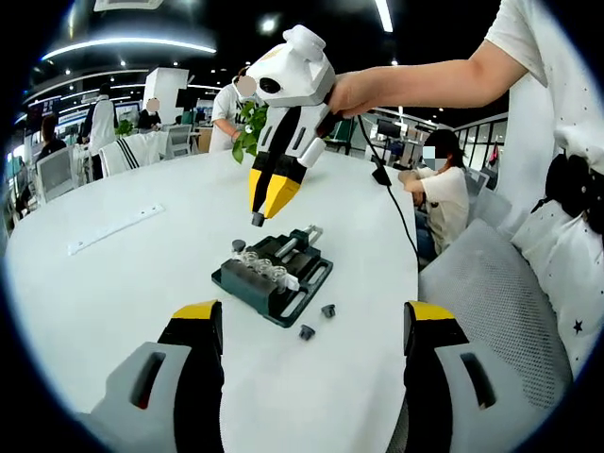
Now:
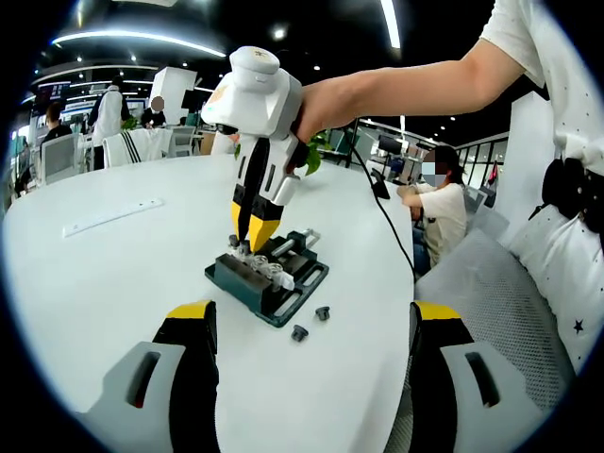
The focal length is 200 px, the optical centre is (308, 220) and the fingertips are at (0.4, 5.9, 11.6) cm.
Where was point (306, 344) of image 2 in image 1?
[313, 343]
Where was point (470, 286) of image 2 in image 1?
[472, 279]
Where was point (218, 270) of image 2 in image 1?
[224, 275]
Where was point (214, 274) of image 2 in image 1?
[221, 278]
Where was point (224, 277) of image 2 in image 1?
[230, 282]
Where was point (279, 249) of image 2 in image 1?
[283, 249]
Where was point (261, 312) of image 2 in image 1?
[269, 314]
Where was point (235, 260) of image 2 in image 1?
[240, 266]
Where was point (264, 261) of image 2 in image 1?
[268, 265]
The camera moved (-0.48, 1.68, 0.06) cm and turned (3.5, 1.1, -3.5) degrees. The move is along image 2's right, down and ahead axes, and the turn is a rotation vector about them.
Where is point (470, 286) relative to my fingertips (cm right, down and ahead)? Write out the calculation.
Match in image 1: (472, 279)
Lens distortion: too large to triangulate
Depth ≈ 21.8 cm
Right of the camera ≈ 24.6 cm
Down from the camera ≈ 10.1 cm
From the fingertips = (right, down, depth) - fingertips = (24.6, 10.1, 21.8) - (0.4, 5.9, 11.6) = (24.2, 4.2, 10.2) cm
Is that point where the fingertips would close? no
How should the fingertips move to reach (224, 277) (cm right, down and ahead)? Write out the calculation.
Match in image 1: (230, 282)
Lens distortion: small
Corrected for the turn = (230, 282) rotated by (-3.5, -1.1, 3.5) degrees = (220, 291)
Disparity in y = 291 - 277 = 14 px
Pixels from centre = 291 - 220 = 71 px
Depth = (focal length × move down - pixels from centre × move ahead) / disparity = (200 × 1.68 - 71 × 0.06) / 14 = (336 - 4.26) / 14 = 331.74 / 14 = 23.7 cm
Right of the camera ≈ -11.1 cm
Down from the camera ≈ 7.5 cm
From the fingertips = (right, down, depth) - fingertips = (-11.1, 7.5, 23.7) - (0.4, 5.9, 11.6) = (-11.5, 1.6, 12.1) cm
Is that point where the fingertips would close? no
